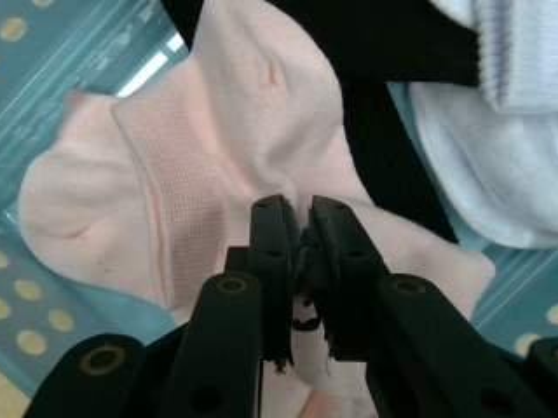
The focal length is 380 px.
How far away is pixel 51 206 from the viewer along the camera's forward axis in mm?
121

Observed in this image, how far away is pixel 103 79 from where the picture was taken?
137 mm

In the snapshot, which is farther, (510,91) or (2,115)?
(2,115)

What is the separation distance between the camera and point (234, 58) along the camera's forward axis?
0.295ft

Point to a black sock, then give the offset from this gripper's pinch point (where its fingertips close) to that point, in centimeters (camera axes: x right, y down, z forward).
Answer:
(382, 112), offset (3.2, -4.2, 2.3)

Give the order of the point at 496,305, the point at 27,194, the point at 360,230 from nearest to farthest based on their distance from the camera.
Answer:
1. the point at 360,230
2. the point at 27,194
3. the point at 496,305

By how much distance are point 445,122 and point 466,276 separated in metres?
0.059

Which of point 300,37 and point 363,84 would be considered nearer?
point 300,37

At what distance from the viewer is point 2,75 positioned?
0.125 meters

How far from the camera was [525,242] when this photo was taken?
13.8 cm

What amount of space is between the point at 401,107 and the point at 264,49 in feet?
0.231

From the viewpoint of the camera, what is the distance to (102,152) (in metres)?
0.117

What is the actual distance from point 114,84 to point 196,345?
0.116 m

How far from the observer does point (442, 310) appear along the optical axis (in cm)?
6.5

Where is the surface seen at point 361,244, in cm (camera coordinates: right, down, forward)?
(1.8, 0.8, 8.3)

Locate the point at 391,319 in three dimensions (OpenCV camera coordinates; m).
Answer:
(0.019, 0.019, 0.065)

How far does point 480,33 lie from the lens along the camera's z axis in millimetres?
113

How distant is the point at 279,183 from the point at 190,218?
2.5 centimetres
